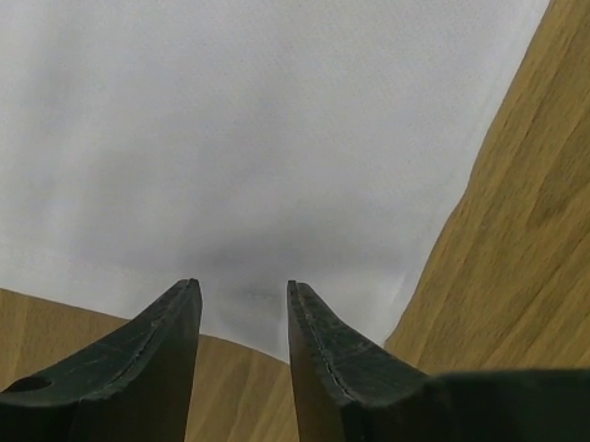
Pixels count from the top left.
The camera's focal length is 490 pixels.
Prompt: how far is the hand from the white cloth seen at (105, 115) at the finger tips
Tell me briefly.
Response: Roughly 67 mm.

